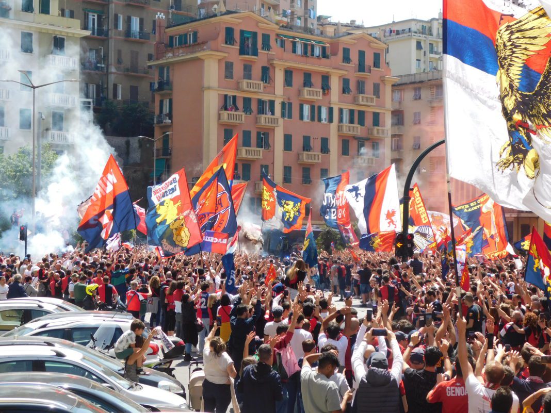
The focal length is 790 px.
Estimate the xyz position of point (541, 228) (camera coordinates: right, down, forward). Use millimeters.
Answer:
(20914, 1745, 61844)

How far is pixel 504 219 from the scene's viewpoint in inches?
876

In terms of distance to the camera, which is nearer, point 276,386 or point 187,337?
point 276,386

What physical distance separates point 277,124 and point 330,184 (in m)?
31.6

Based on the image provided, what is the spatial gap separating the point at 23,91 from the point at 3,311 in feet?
145

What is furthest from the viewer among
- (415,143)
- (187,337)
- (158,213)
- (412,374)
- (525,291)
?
(415,143)

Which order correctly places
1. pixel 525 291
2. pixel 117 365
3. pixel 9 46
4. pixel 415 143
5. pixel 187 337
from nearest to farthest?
1. pixel 117 365
2. pixel 525 291
3. pixel 187 337
4. pixel 9 46
5. pixel 415 143

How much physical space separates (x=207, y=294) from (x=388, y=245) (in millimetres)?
9323

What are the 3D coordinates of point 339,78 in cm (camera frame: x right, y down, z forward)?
(529, -1058, 6475)

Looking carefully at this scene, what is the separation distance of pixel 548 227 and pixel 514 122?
21.9 feet

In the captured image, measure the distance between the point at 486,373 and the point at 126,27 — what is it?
6446cm

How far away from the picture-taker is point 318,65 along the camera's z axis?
62.7 metres

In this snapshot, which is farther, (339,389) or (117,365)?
(117,365)

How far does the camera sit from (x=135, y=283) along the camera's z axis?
1747cm

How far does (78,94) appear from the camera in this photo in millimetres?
58094

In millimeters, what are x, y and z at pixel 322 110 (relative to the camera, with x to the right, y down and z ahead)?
(3776, -7801, 63594)

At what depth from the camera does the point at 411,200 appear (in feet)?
87.2

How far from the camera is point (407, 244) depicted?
65.4 ft

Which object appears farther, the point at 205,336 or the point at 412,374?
the point at 205,336

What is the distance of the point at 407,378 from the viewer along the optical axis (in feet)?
24.8

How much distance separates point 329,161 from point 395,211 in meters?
41.1

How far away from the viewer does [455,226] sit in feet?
82.5

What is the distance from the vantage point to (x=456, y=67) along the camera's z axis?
266 inches
